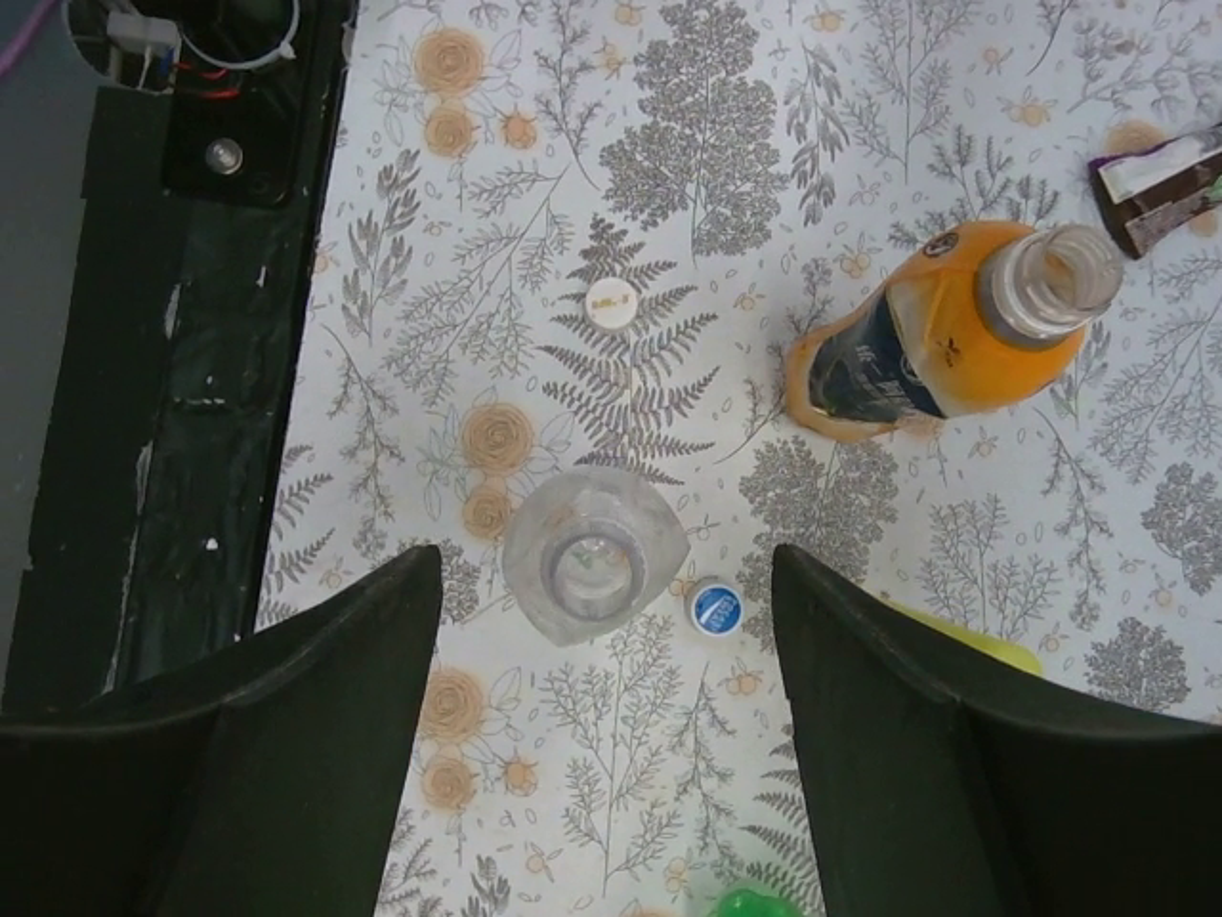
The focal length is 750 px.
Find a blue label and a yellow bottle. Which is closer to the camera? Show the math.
Blue label: pixel (718, 610), depth ≈ 39.9 cm
Yellow bottle: pixel (978, 319), depth ≈ 23.5 cm
Compare the depths: 23.5 < 39.9
Answer: yellow bottle
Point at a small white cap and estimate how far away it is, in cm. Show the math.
Pixel: (613, 300)
Endpoints: (602, 329), (619, 278)
Span in pixels = sqrt((619 - 602)^2 + (329 - 278)^2) = 54 px
Physical span ≈ 2.9 cm
Depth = focal length * physical span / span in pixels = 750 * 2.9 / 54 = 40.3 cm
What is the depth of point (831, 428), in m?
0.39
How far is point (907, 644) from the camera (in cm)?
9.4
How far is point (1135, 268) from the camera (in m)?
0.44
